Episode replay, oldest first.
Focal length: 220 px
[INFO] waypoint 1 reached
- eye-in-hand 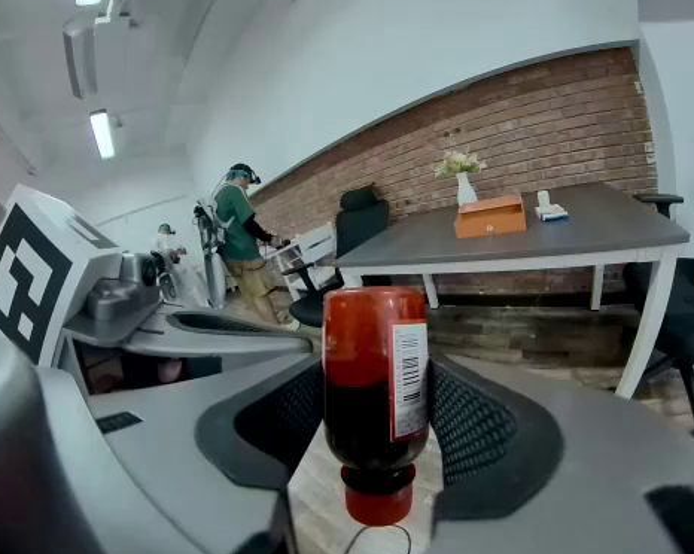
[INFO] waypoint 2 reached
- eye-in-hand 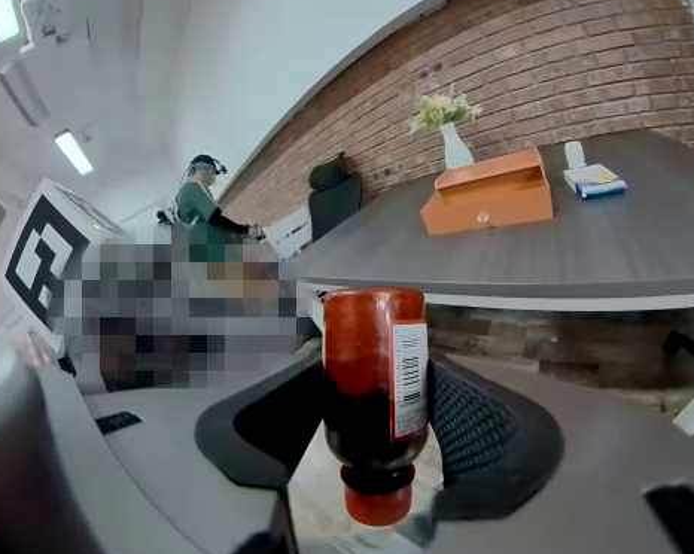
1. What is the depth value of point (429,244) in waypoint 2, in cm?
39.7
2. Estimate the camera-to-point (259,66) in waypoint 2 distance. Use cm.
98.9
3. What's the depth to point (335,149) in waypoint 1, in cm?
158.0
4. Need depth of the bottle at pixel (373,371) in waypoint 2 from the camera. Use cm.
8.2
